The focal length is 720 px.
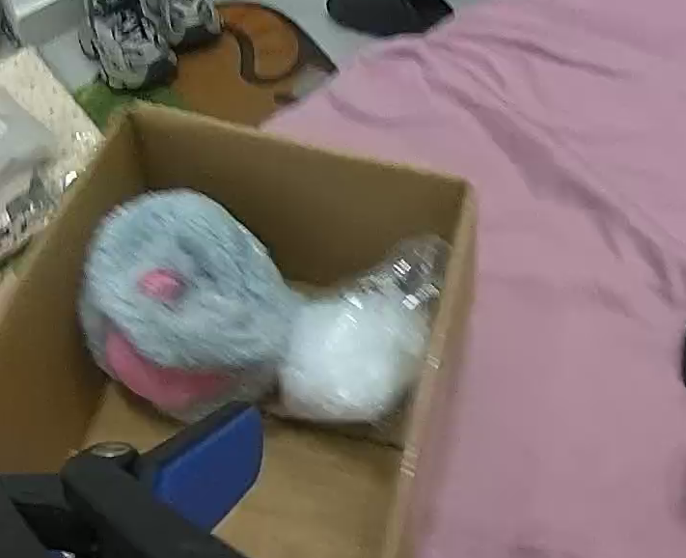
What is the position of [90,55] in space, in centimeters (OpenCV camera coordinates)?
(-44.5, -36.5, 113.4)

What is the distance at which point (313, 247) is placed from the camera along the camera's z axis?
1.007 feet

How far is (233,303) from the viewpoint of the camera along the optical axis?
265mm

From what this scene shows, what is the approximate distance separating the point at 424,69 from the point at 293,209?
17.8cm

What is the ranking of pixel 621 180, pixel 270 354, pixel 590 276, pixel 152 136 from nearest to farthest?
pixel 270 354 < pixel 152 136 < pixel 590 276 < pixel 621 180

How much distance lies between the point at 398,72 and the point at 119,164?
0.204 meters

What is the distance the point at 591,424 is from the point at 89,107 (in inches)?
38.56

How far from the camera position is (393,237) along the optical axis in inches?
11.21

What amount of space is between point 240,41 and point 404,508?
43.01 inches

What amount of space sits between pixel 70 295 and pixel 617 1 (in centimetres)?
42.3

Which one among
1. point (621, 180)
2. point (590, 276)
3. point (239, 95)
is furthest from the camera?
point (239, 95)

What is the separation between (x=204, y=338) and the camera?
247 millimetres

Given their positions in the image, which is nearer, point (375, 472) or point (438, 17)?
point (375, 472)

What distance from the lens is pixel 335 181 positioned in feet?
0.898

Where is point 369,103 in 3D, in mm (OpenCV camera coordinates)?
(13, -101, 410)

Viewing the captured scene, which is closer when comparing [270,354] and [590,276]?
[270,354]

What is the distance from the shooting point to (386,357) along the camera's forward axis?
258 millimetres

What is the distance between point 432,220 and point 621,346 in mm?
117

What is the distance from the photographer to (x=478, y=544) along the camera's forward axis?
270 millimetres

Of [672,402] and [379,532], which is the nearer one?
[379,532]

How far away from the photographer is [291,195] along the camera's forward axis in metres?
0.288

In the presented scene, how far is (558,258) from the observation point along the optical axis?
0.342m

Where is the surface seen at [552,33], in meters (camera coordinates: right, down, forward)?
(0.136, -0.164, 0.445)
